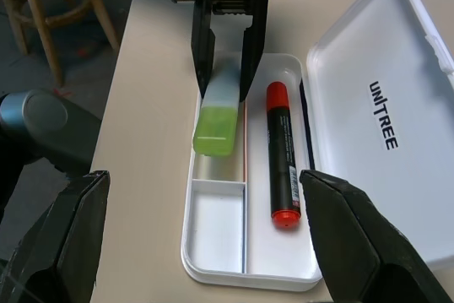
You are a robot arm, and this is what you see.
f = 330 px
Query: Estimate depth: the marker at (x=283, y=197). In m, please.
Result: Depth: 0.212m.
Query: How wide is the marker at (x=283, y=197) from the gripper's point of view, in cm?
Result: roughly 1.6cm
